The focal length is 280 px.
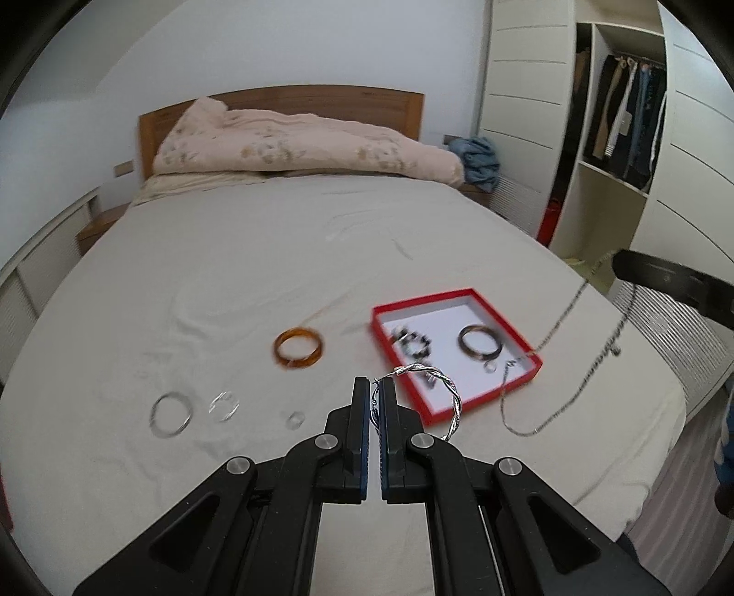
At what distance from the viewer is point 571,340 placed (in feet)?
1.551

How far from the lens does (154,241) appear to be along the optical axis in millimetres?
668

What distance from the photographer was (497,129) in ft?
4.993

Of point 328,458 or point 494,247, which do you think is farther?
point 494,247

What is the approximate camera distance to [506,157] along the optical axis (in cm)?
153.2

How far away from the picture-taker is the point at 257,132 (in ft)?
3.788

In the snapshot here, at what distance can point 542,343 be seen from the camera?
1.513 feet

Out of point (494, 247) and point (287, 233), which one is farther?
point (494, 247)

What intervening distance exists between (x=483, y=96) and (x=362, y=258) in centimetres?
190.2

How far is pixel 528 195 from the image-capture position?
57.76 inches

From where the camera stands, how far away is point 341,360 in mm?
403

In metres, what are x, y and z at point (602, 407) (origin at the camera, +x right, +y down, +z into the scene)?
(0.391, 0.162, 0.344)

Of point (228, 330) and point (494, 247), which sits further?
point (494, 247)

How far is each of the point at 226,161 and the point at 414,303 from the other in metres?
1.191

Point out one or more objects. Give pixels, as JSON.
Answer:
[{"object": "twisted silver bangle", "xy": [452, 399]}]

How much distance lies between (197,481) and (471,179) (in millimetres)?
1938

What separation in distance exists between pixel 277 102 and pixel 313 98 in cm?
21.8

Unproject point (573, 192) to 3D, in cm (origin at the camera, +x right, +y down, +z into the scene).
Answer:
(116.0, -69.4, 123.2)
